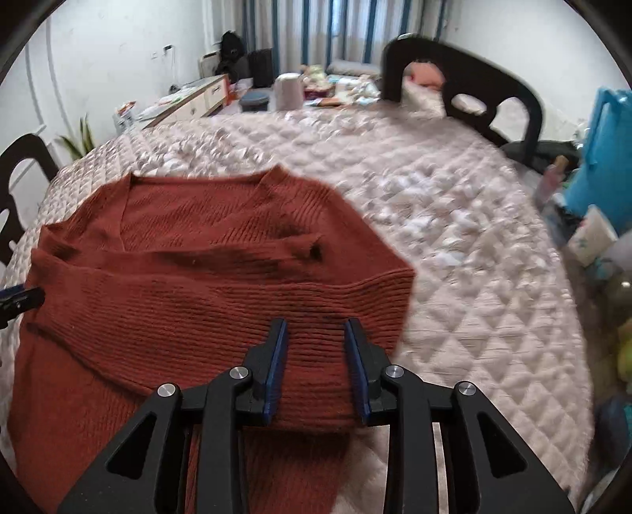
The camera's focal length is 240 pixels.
**Question:** What is the depth value of the spot at (200,295)?
(A) 134 mm
(B) 68 mm
**Answer:** A

**Question:** How far off is the spot at (403,297) from whoever took this picture?
(A) 129 mm
(B) 74 mm
**Answer:** A

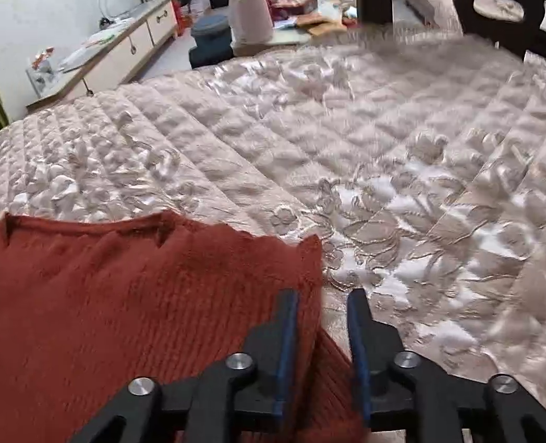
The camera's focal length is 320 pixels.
**Question:** What is the depth value of the spot at (175,3)?
(A) 4131 mm
(B) 772 mm
(C) 1350 mm
(D) 2362 mm
**Answer:** D

**Question:** How far off is the spot at (440,75) from whoever took this picture?
(A) 261 mm
(B) 134 mm
(C) 69 mm
(D) 509 mm
**Answer:** A

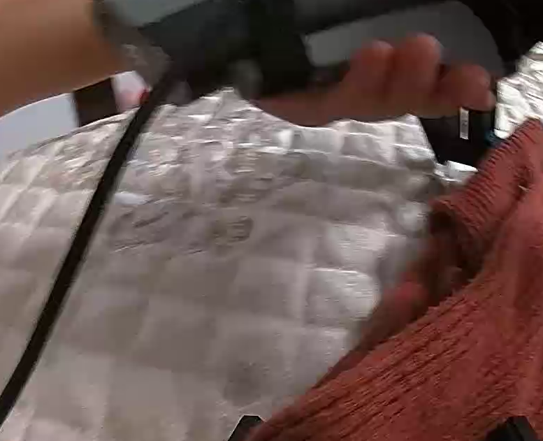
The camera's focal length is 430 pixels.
**Question:** What is the depth value of the spot at (135,55)?
(A) 120 mm
(B) 63 mm
**Answer:** A

**Question:** How far off is the spot at (329,242) from whoever took this picture?
(A) 65 mm
(B) 184 mm
(C) 109 mm
**Answer:** B

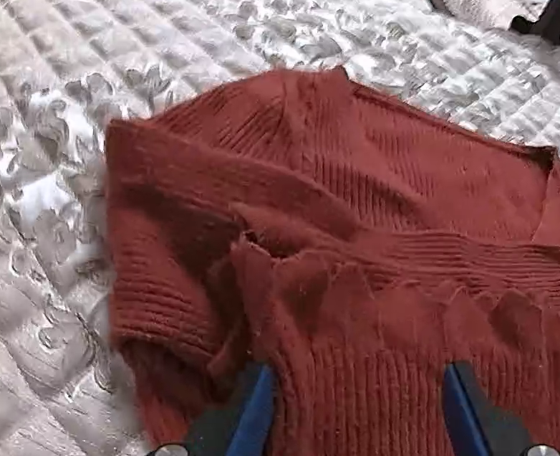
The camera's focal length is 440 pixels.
**Question:** What is the depth value of the spot at (123,276)?
(A) 74 mm
(B) 38 mm
(C) 19 mm
(D) 146 mm
**Answer:** D

**Question:** How far off is the spot at (303,254) from whoever took this picture?
(A) 151 mm
(B) 530 mm
(C) 348 mm
(D) 229 mm
**Answer:** A

